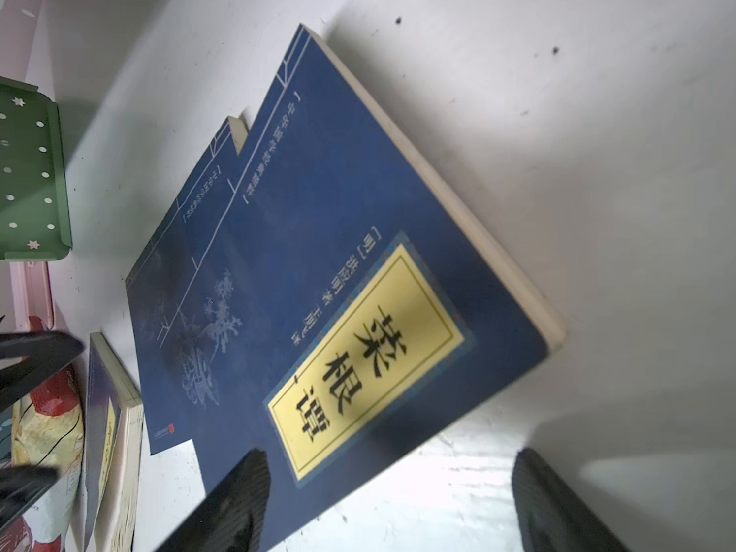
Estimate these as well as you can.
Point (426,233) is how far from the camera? 8.8 centimeters
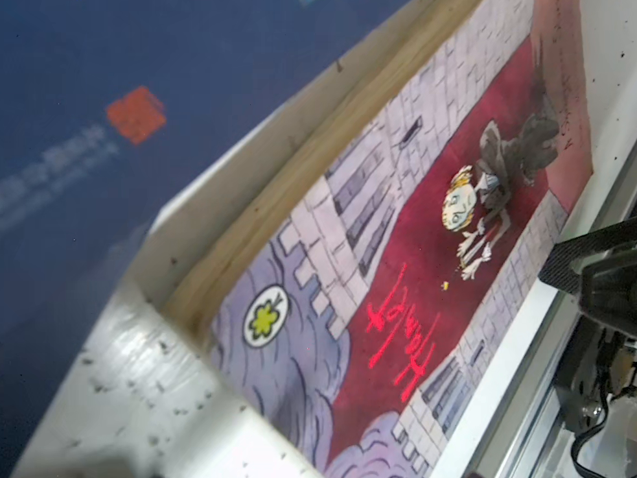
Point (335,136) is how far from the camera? 11.0 centimeters
